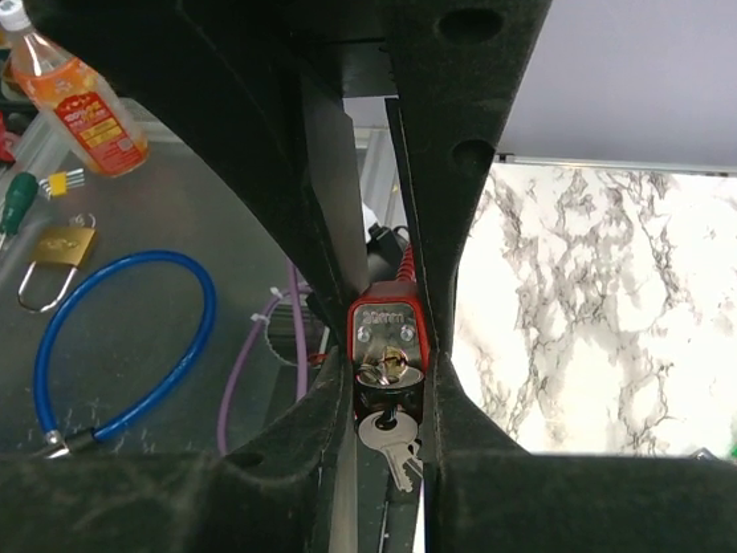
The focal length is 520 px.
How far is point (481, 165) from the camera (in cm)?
9.9
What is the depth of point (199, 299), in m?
0.56
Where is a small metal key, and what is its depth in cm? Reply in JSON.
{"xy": [403, 430], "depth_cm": 8.8}
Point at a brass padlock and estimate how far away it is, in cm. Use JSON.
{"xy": [64, 244], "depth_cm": 59.9}
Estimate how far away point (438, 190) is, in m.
0.10
